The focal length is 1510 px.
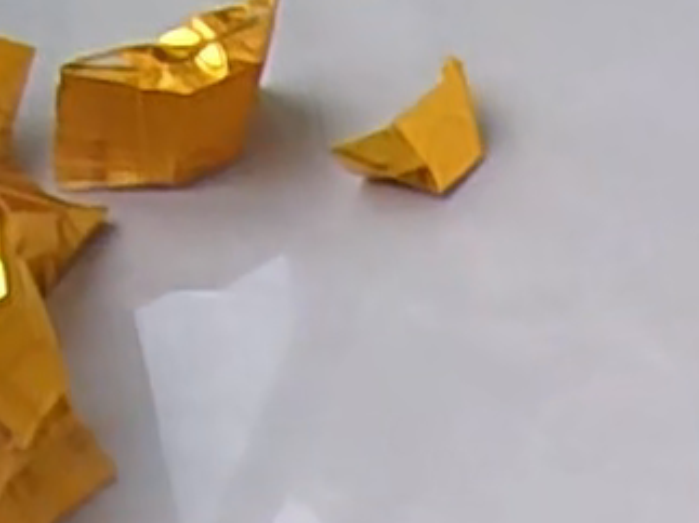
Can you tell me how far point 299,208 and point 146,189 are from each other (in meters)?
0.056

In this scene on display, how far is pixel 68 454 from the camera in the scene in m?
0.447

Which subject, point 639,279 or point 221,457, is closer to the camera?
point 221,457

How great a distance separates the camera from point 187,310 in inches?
19.72

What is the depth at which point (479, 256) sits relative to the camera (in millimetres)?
512

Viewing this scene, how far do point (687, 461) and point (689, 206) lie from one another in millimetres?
120

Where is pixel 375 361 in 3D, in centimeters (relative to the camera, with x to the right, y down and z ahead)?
(0.8, 3.1, 47.3)

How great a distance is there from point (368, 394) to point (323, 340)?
0.099ft

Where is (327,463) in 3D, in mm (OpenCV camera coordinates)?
(-6, 59, 442)

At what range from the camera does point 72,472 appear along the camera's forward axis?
1.458ft

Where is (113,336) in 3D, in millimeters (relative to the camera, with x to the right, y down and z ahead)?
(-75, 24, 492)

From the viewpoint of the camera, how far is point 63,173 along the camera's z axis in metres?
0.543

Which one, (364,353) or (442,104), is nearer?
(364,353)

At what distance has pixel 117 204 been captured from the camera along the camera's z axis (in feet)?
1.771

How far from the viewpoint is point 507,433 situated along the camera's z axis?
1.470 ft

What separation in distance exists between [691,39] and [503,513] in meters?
0.255

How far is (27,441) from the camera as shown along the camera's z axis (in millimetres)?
425

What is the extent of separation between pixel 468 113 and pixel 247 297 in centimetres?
11.2

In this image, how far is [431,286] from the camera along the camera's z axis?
50.1 cm

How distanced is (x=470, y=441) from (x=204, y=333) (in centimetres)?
9.9
